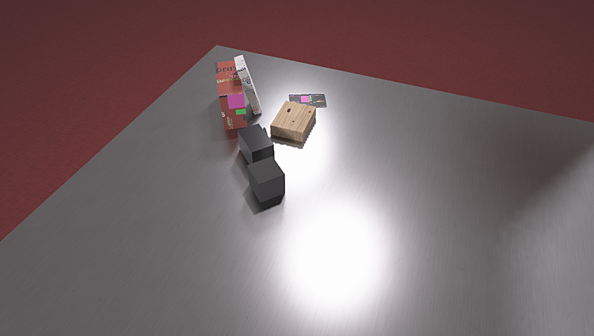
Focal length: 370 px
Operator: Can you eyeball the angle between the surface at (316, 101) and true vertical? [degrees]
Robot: 90
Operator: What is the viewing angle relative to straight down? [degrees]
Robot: 44
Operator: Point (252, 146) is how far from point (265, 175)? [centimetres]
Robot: 8
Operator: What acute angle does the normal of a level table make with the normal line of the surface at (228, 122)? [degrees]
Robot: 90
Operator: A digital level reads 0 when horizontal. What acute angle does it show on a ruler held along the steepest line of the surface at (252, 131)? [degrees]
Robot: 0
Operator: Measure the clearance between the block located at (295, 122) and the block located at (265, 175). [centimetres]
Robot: 11
